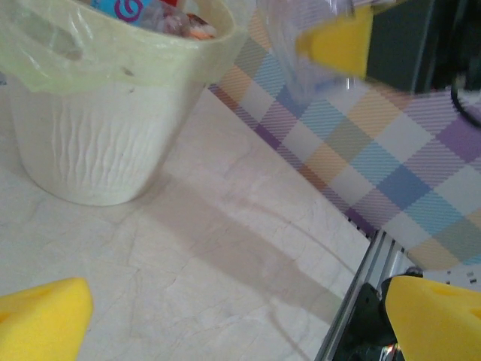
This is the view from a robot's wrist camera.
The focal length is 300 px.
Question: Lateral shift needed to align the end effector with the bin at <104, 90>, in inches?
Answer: Left by 5.1 in

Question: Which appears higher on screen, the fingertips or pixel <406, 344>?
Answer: The fingertips

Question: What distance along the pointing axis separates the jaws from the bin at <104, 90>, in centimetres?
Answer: About 22.8 cm

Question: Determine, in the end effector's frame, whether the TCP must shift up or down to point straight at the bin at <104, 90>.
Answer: Up

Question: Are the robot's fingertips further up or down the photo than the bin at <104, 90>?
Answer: Down

